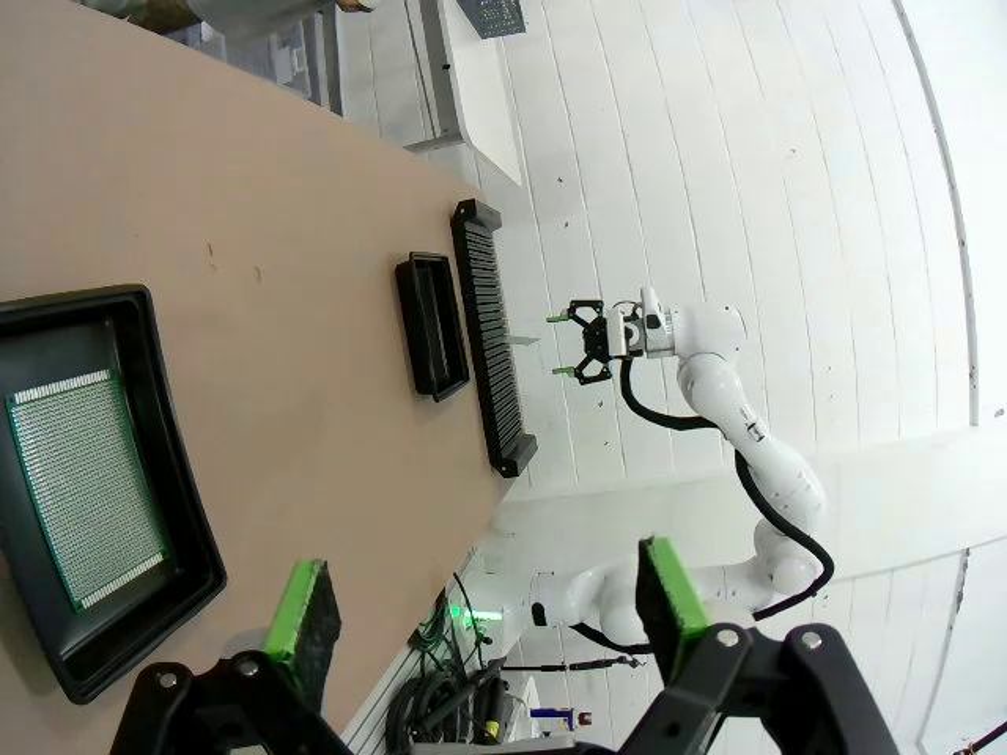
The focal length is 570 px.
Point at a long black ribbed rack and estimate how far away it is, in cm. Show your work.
Position in the image: (512, 447)
Edges: (471, 201), (516, 476)
Apparent size = √((516 - 471)² + (476 - 201)²) = 279 px
Actual size ≈ 47.0 cm
Depth = focal length × actual size / apparent size = 570 × 47.0 / 279 = 96.0 cm
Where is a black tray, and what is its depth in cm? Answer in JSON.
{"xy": [60, 337], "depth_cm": 24.0}
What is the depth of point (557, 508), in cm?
219.4
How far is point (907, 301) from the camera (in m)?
1.753
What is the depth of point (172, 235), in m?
0.331
